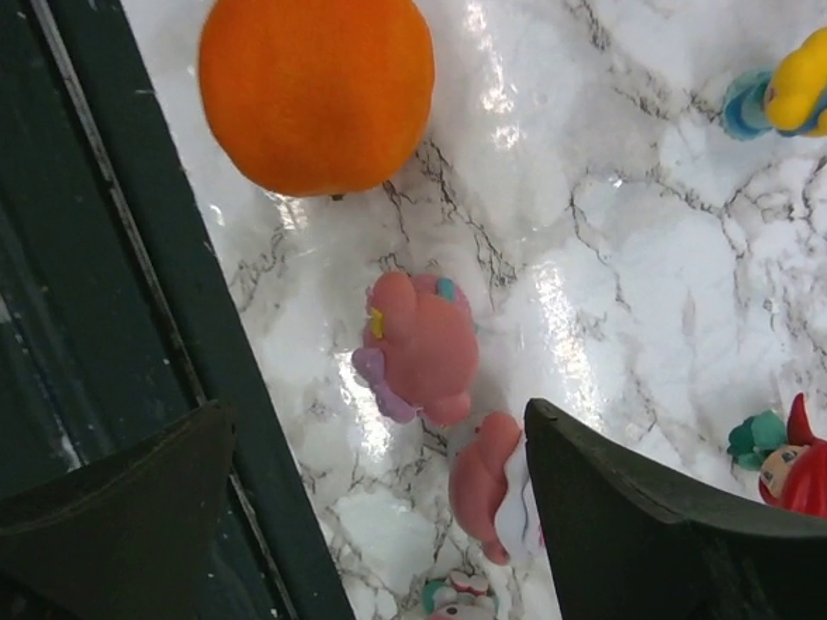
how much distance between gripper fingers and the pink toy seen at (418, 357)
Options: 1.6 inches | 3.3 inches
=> 1.6 inches
